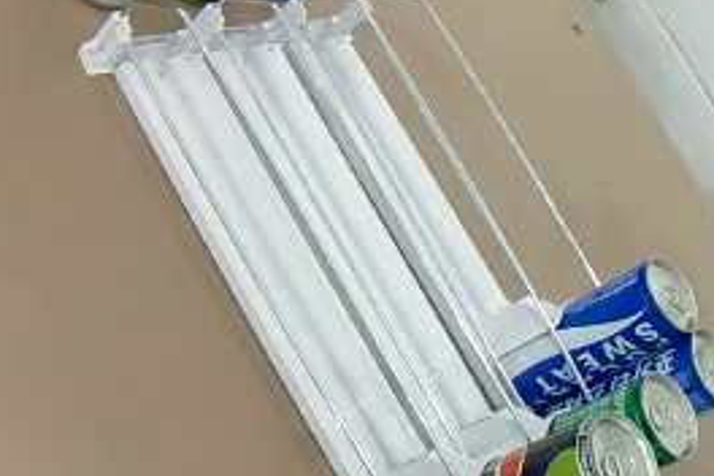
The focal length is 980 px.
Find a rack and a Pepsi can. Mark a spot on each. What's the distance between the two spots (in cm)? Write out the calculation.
Rack: at (388, 325), depth ≈ 59.5 cm
Pepsi can: at (639, 312), depth ≈ 57.8 cm
Offset across the image ≈ 15.1 cm
Depth offset = 59.5 − 57.8 = 1.7 cm
Total distance = √(offset across the image² + depth offset²) = √(15.1² + 1.7²) = 15.2 cm
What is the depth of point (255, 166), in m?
0.571
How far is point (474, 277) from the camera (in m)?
0.682
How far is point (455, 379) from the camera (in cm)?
61.8
